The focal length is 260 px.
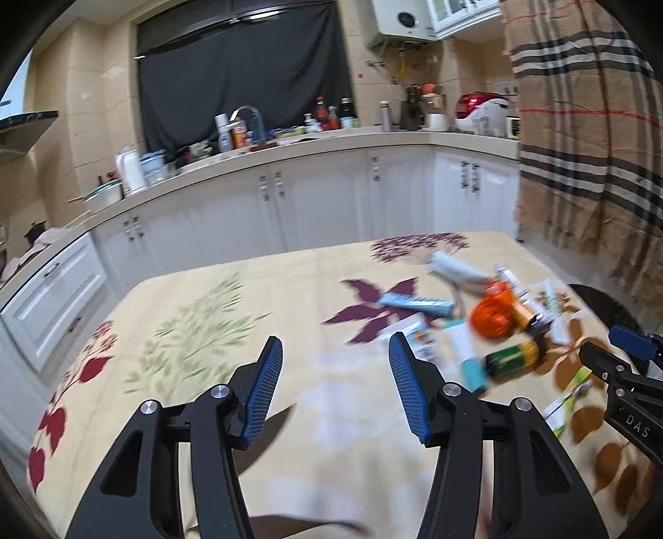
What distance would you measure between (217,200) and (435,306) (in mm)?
1091

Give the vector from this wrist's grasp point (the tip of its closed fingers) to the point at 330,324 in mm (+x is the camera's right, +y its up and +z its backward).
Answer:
(-5, -15, -142)

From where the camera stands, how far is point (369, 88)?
131.9 cm

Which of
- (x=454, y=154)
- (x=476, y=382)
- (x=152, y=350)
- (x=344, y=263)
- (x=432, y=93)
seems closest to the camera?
(x=476, y=382)

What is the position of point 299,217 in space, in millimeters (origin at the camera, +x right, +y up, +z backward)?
(-166, 287, -1159)

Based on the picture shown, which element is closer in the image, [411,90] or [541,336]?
[541,336]

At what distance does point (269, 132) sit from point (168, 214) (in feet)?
2.713

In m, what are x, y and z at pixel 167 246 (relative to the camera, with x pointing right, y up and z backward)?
(-0.861, 0.166, -1.090)

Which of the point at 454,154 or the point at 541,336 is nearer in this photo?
the point at 541,336

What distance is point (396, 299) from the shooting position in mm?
287

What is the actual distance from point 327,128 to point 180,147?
3.337 ft

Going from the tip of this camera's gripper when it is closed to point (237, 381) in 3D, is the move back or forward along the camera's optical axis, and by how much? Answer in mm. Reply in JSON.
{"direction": "back", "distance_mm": 47}

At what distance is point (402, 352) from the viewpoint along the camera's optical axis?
102 millimetres

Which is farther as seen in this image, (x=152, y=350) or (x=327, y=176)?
(x=327, y=176)

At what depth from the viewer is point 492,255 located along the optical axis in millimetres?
342

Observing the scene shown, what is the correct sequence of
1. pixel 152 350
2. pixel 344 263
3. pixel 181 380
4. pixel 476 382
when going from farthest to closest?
pixel 344 263
pixel 152 350
pixel 181 380
pixel 476 382

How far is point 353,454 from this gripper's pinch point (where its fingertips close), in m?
0.095

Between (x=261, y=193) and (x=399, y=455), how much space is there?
111.9 centimetres

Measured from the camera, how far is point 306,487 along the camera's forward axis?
13.0 centimetres

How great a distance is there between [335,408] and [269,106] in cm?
173.7

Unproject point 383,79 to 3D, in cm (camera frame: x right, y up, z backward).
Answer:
(31.9, 131.5, -128.4)

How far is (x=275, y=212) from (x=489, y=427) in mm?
1169

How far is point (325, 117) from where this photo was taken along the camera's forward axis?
143.5 centimetres

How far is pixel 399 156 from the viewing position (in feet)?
3.538

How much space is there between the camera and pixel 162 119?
1.191m

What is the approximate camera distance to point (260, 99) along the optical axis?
1312 mm

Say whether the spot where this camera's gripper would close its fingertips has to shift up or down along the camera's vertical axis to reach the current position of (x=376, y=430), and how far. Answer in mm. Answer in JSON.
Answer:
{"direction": "down", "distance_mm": 80}
